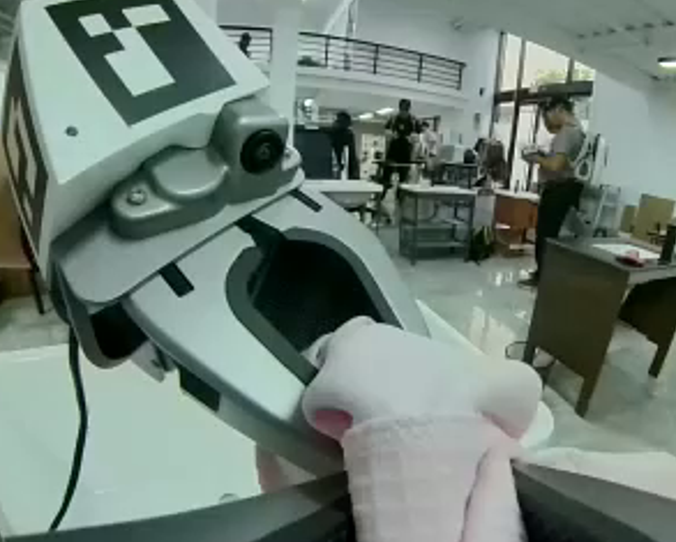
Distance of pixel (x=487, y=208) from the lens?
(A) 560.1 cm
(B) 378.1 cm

B

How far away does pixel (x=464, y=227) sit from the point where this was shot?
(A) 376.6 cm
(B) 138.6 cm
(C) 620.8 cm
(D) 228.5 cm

A

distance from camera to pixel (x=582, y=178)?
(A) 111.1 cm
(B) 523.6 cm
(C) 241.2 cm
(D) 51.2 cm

C

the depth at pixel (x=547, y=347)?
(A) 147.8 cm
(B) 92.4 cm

A

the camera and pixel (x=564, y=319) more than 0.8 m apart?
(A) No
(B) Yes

B

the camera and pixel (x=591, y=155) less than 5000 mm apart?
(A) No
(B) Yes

B

